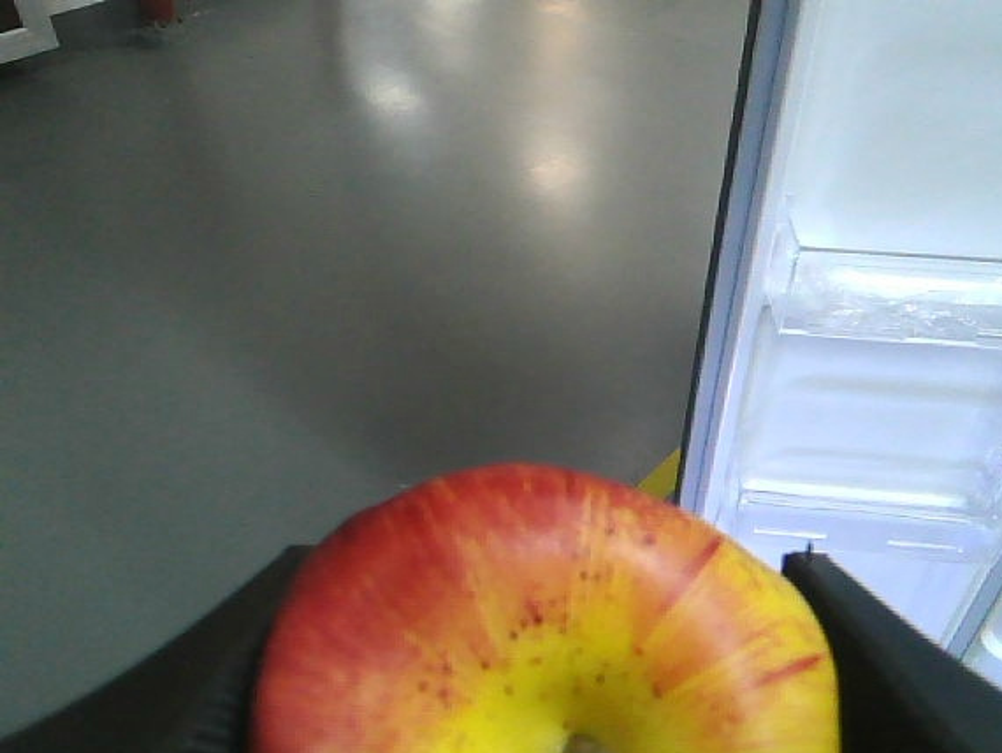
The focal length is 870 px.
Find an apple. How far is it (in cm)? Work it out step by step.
Pixel: (521, 655)
Opposite edges: (264, 654), (828, 654)
Size in pixels = 828 - 264 = 564 px
True size ≈ 6.0 cm
Depth = focal length · true size / size in pixels = 870 · 6.0 / 564 = 9.3 cm
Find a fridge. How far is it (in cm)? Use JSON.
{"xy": [907, 412], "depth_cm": 86.1}
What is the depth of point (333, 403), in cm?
168.9
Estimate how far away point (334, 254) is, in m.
2.094
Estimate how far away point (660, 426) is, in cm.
165.5
